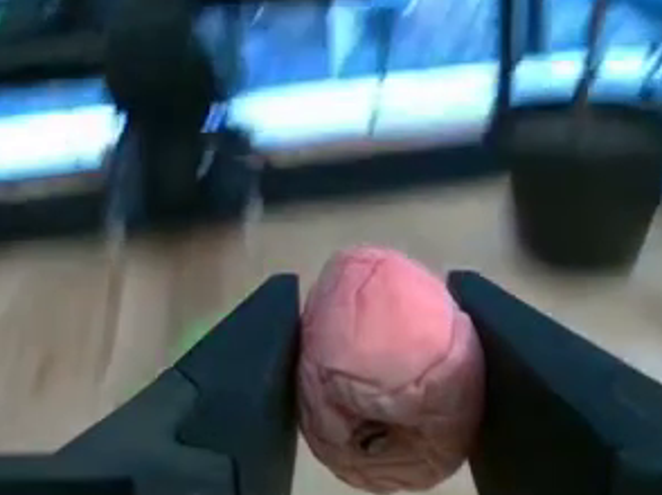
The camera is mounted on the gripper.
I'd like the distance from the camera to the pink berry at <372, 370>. 8 cm
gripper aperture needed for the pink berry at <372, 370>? 2 cm
